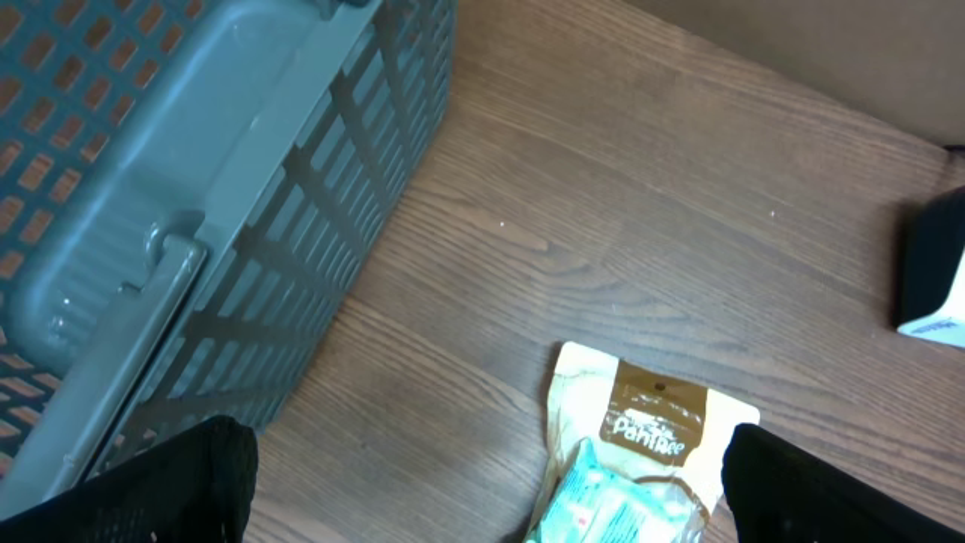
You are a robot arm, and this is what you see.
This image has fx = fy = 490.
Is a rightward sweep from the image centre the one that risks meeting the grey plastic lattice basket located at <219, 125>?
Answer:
No.
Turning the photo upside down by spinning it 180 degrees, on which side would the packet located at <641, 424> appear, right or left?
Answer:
Left.
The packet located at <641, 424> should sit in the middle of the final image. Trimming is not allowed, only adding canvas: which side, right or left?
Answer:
Right.
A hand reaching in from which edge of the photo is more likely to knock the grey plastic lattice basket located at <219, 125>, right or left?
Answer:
Left.
